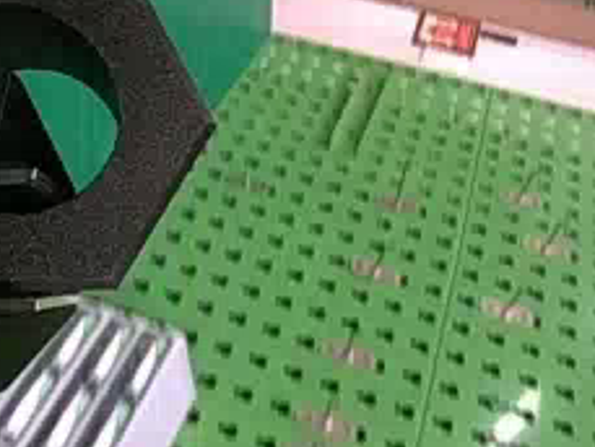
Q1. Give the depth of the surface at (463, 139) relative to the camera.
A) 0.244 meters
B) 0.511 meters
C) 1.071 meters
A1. C

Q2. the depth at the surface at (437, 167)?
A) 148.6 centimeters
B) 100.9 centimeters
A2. B

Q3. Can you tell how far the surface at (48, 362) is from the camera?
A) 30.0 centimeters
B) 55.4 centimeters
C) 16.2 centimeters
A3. B

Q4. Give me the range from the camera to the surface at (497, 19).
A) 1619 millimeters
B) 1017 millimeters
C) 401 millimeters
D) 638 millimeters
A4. A

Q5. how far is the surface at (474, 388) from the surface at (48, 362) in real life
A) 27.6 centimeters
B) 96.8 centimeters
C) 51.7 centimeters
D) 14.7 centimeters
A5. C

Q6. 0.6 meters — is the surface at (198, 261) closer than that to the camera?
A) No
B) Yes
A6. A

